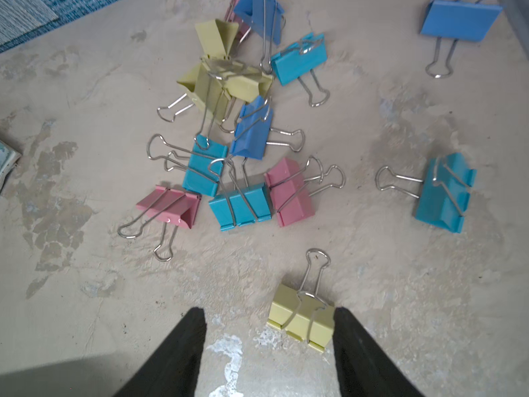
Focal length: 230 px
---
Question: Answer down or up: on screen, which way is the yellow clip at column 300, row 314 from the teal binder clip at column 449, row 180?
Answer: down

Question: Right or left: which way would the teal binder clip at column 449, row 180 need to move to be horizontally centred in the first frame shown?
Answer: left

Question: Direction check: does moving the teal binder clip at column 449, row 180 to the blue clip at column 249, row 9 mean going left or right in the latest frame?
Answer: left

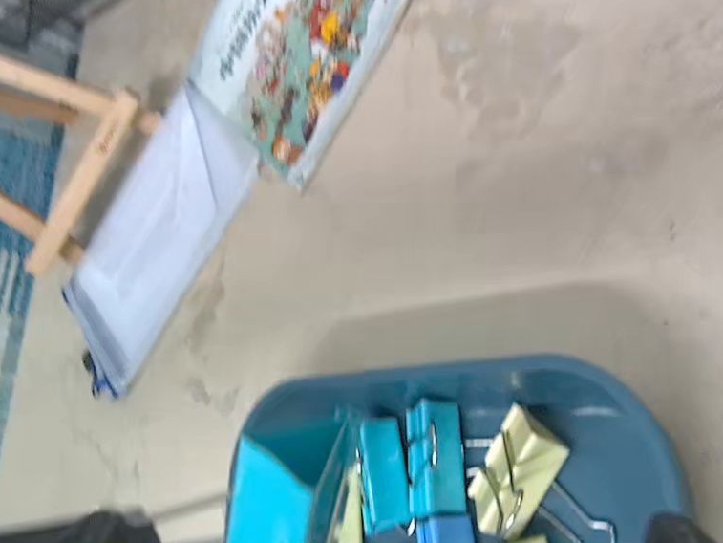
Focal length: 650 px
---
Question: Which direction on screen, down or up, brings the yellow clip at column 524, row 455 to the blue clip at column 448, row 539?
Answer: down

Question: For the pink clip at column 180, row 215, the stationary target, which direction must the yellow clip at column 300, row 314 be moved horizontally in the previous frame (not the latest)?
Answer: left

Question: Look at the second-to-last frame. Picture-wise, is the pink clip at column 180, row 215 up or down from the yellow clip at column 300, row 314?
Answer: up

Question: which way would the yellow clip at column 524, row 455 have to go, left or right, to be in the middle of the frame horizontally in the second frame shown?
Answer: left

